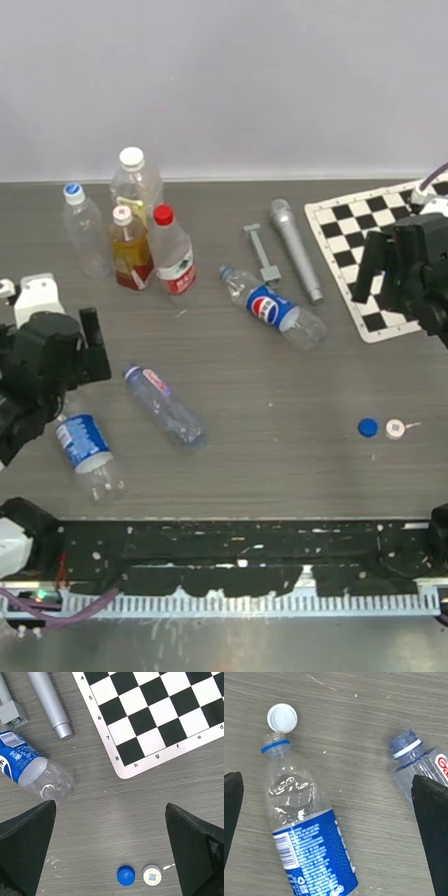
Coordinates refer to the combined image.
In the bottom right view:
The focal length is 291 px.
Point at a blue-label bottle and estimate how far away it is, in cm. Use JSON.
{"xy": [312, 846], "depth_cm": 26.1}
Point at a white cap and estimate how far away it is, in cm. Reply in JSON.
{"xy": [282, 717], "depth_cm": 31.6}
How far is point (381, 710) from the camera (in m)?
0.327
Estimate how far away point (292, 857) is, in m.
0.261
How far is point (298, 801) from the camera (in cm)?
26.4
